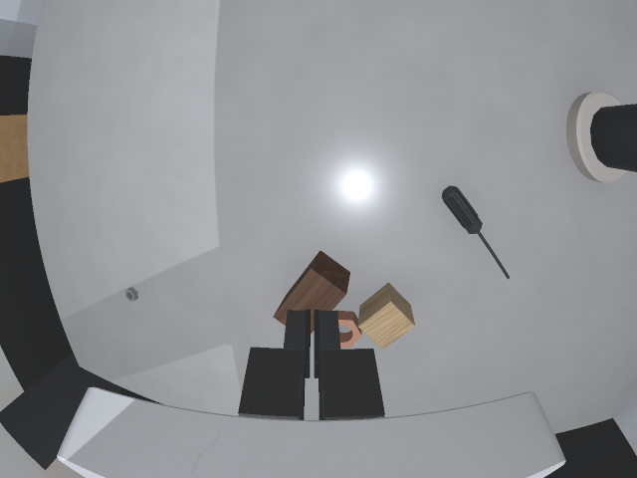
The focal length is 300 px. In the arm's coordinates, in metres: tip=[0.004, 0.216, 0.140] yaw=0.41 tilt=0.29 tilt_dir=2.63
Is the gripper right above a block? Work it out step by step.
Block: pixel (316, 289)
Spot straight below the gripper: (343, 229)
Error right in the image ≈ -0.016 m
Error up in the image ≈ -0.038 m
Image right, in the arm's axes = (cos(yaw), sin(yaw)) = (cos(0.41), sin(0.41)) = (0.917, 0.399)
Image up, in the arm's axes = (-sin(yaw), cos(yaw)) = (-0.399, 0.917)
Move = error right · image right + error up · image up = -0.016 · (0.917, 0.399) + (-0.038) · (-0.399, 0.917) = (0.000, -0.041) m
Goal = tip + move = (0.004, 0.216) + (0.000, -0.041) = (0.004, 0.175) m
Length of the move = √(0.000² + (-0.041)²) = 0.041 m
Lined up (within 0.02 m)? 0.041 ≥ 0.02, so no
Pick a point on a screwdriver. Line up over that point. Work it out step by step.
Screwdriver: pixel (467, 216)
Spot straight below the gripper: (343, 229)
Error right in the image ≈ 0.103 m
Error up in the image ≈ 0.022 m
Image right, in the arm's axes = (cos(yaw), sin(yaw)) = (cos(0.41), sin(0.41)) = (0.917, 0.399)
Image up, in the arm's axes = (-sin(yaw), cos(yaw)) = (-0.399, 0.917)
Move = error right · image right + error up · image up = 0.103 · (0.917, 0.399) + 0.022 · (-0.399, 0.917) = (0.086, 0.061) m
Goal = tip + move = (0.004, 0.216) + (0.086, 0.061) = (0.090, 0.277) m
Length of the move = √(0.086² + 0.061²) = 0.105 m
Lined up before the move (within 0.02 m)? 0.105 ≥ 0.02, so no
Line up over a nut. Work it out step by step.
Nut: pixel (352, 323)
Spot straight below the gripper: (343, 229)
Error right in the image ≈ 0.013 m
Error up in the image ≈ -0.084 m
Image right, in the arm's axes = (cos(yaw), sin(yaw)) = (cos(0.41), sin(0.41)) = (0.917, 0.399)
Image up, in the arm's axes = (-sin(yaw), cos(yaw)) = (-0.399, 0.917)
Move = error right · image right + error up · image up = 0.013 · (0.917, 0.399) + (-0.084) · (-0.399, 0.917) = (0.045, -0.072) m
Goal = tip + move = (0.004, 0.216) + (0.045, -0.072) = (0.049, 0.144) m
Length of the move = √(0.045² + (-0.072)²) = 0.085 m
Lined up before the move (within 0.02 m)? 0.085 ≥ 0.02, so no
